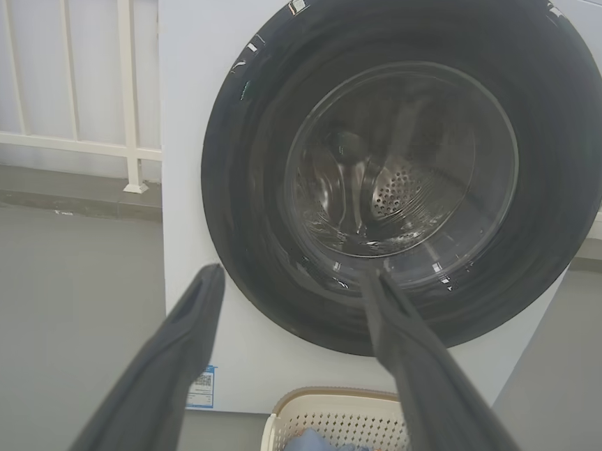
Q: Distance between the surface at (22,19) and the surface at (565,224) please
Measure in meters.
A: About 1.59 meters.
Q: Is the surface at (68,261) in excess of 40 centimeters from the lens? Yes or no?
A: Yes.
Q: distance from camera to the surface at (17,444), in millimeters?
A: About 518 millimeters.
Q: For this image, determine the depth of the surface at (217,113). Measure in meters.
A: About 0.37 meters.
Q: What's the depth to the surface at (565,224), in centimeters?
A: About 42 centimeters.
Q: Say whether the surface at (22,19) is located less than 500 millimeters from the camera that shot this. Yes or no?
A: No.
